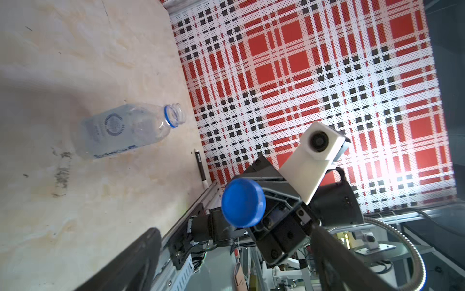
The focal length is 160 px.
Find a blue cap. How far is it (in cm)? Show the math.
Pixel: (243, 201)
Edge pixels: (221, 203), (265, 203)
Apparent size = 265 - 221 = 44 px
True size ~ 3.0 cm
Distance from the camera = focal length * true size / apparent size = 160 * 3.0 / 44 = 10.9 cm
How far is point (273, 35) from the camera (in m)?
0.66
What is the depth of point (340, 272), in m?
0.07
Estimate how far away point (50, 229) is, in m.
0.19
